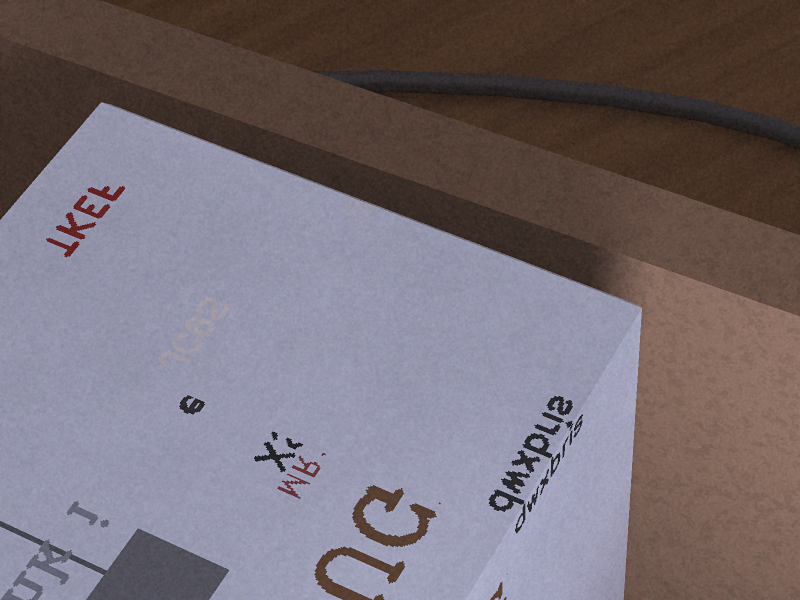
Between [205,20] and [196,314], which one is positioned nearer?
[196,314]

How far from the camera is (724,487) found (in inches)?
10.78

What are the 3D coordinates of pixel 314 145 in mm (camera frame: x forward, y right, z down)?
(270, -11, -19)

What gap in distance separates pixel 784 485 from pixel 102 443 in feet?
0.301

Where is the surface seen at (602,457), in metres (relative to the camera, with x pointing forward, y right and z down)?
(0.235, 0.022, 0.017)

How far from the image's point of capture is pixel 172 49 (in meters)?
0.284

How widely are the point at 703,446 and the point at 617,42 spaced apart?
0.293 m

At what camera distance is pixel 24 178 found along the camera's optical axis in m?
0.304

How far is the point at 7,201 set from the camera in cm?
31.0

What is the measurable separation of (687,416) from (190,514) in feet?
0.259

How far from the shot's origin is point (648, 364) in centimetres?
26.6

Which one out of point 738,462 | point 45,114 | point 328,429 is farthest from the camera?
point 45,114

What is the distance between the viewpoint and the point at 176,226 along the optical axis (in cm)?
23.7

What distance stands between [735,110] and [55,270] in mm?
316

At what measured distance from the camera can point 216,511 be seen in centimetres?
21.3

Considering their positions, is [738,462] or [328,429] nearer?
[328,429]

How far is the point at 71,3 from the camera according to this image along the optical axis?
0.291 m

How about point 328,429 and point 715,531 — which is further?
point 715,531

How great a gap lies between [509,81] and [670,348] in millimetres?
278

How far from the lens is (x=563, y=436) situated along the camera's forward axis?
21.7cm

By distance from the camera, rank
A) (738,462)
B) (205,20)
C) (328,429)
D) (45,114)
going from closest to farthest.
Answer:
(328,429), (738,462), (45,114), (205,20)

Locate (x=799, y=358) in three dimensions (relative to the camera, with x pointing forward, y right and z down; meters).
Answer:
(0.252, 0.046, 0.007)
